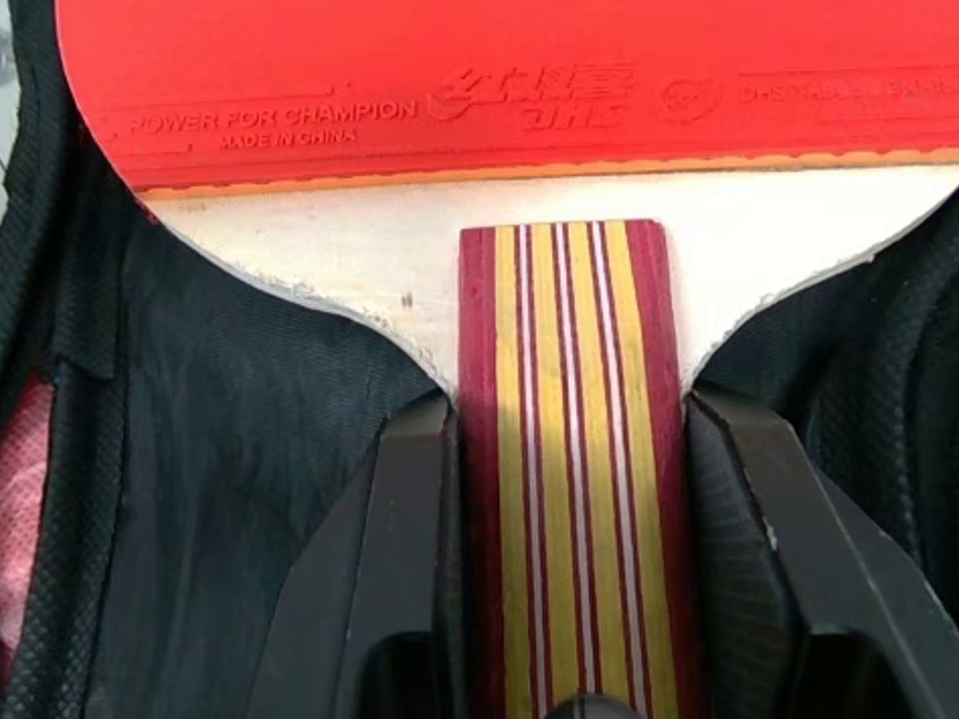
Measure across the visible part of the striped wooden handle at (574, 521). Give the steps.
Physical size ≈ 2.2 cm
Edges: (471, 525), (685, 518)
Apparent size = sqrt((685 - 471)^2 + (525 - 518)^2) = 214 px
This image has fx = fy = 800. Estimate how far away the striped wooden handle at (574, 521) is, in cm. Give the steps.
Distance from the camera = focal length * physical size / apparent size = 800 * 2.2 / 214 = 8.2 cm
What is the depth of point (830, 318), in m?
0.104
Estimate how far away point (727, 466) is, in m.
0.073
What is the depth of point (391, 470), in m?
0.071
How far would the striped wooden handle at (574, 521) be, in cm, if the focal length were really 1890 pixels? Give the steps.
Distance from the camera = focal length * physical size / apparent size = 1890 * 2.2 / 214 = 19.4 cm
